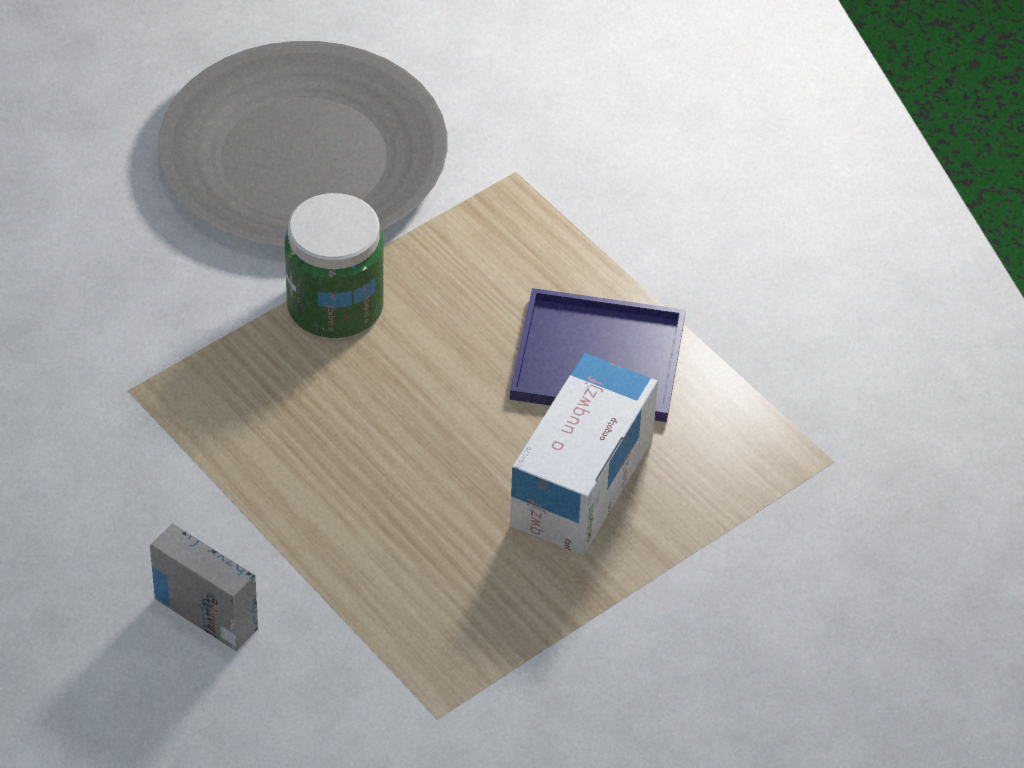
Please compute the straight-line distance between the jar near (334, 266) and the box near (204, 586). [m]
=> 0.32m.
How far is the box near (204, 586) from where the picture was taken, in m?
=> 2.47m.
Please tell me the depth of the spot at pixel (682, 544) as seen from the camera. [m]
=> 2.59m.
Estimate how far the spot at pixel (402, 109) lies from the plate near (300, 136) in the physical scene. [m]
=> 0.09m.
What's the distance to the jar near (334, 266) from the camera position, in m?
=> 2.65m.
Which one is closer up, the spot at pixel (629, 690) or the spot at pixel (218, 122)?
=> The spot at pixel (629, 690).
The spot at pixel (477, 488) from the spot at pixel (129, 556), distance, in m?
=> 0.29m.
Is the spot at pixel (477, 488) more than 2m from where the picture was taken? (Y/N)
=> Y.
